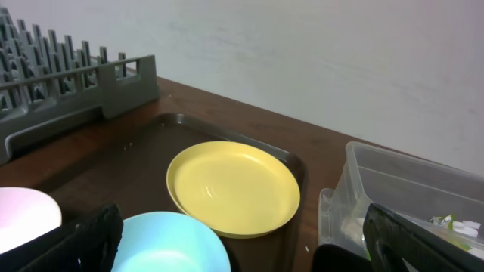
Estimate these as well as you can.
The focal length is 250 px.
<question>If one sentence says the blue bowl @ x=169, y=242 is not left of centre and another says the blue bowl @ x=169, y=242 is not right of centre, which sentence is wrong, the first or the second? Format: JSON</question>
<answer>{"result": "the first"}</answer>
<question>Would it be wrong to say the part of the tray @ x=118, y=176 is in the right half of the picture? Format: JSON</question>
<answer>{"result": "yes"}</answer>
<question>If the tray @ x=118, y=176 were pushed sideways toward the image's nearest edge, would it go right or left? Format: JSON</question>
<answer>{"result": "left"}</answer>
